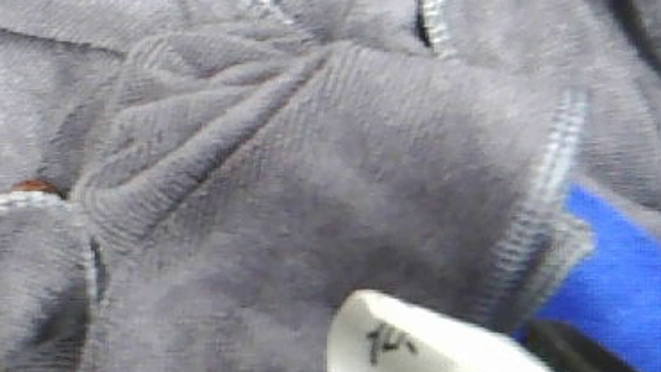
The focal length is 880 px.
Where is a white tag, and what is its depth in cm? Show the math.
Pixel: (401, 355)
Edges: (327, 352), (529, 352)
Size in the image = 529 - 327 = 202 px
Physical size ~ 2.6 cm
Distance = focal length * physical size / size in the image = 880 * 2.6 / 202 = 11.3 cm
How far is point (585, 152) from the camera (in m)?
0.192
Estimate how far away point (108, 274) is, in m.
0.166
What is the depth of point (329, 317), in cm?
15.7
